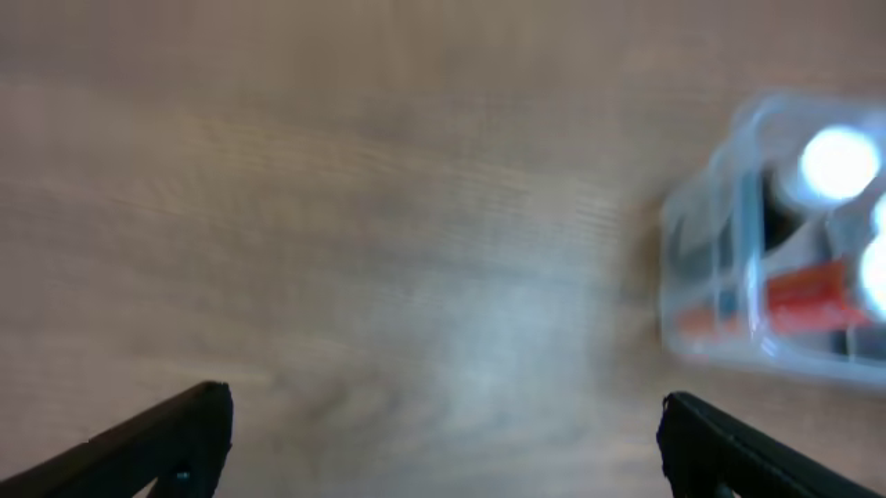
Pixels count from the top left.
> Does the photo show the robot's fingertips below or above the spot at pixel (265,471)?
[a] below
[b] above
b
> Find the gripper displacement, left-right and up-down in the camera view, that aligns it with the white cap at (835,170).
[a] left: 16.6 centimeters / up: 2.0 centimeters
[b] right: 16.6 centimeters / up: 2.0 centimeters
b
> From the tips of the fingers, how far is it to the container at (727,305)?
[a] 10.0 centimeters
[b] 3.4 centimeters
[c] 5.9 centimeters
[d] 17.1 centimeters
d
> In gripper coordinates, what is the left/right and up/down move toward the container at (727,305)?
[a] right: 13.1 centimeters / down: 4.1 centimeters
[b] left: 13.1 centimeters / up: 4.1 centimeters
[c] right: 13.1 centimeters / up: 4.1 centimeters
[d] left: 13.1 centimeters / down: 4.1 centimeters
a
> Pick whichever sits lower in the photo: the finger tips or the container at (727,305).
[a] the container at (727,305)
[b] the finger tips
b
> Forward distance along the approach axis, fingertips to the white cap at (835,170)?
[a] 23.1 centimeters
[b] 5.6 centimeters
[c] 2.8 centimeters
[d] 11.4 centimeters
d
